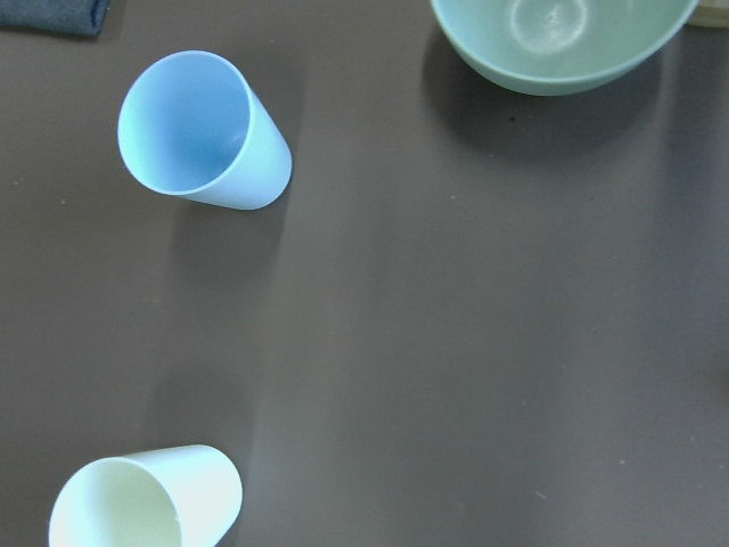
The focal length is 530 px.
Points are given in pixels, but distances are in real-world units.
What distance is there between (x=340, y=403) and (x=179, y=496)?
103mm

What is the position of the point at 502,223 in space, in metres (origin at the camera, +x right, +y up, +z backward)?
(0.081, 0.028, -0.312)

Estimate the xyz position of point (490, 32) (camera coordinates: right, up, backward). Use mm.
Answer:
(74, 143, -315)

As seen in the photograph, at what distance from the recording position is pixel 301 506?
32.0 cm

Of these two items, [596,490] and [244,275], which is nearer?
[596,490]

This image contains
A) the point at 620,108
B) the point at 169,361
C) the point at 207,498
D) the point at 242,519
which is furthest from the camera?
the point at 169,361

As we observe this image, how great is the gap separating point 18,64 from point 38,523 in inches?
13.45

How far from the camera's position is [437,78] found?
0.33 meters

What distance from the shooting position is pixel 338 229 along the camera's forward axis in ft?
1.10

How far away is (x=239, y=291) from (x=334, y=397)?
93 millimetres

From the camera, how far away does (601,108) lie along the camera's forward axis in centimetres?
30.6

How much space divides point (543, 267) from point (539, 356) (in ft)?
0.17

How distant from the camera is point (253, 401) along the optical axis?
33.4 cm

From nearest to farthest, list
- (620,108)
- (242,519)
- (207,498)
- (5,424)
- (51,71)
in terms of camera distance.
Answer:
(207,498)
(620,108)
(242,519)
(5,424)
(51,71)

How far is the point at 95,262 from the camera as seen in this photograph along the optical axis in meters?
0.37

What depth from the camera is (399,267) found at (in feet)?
1.06

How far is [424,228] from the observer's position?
32.2cm

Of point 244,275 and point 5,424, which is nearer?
point 244,275

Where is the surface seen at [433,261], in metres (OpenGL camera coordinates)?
(0.041, 0.006, -0.319)

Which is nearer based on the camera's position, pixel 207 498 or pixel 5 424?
pixel 207 498

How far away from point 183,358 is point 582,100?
296 millimetres

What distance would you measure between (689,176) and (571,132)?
2.68 inches

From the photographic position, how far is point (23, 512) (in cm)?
36.3
